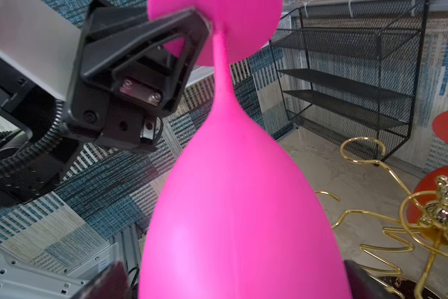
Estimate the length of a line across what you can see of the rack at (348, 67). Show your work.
Physical size ≈ 43.6 cm
Opposite edges: (273, 61), (417, 80)
Size in pixels = √((417 - 273)² + (80 - 61)²) = 145 px
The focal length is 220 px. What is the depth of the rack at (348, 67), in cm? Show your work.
Distance from the camera = focal length × physical size / size in pixels = 220 × 43.6 / 145 = 66.2 cm
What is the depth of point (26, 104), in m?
0.201
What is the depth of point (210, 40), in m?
0.133
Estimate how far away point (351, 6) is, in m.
0.497
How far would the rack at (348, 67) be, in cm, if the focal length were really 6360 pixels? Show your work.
Distance from the camera = focal length × physical size / size in pixels = 6360 × 43.6 / 145 = 1912.4 cm
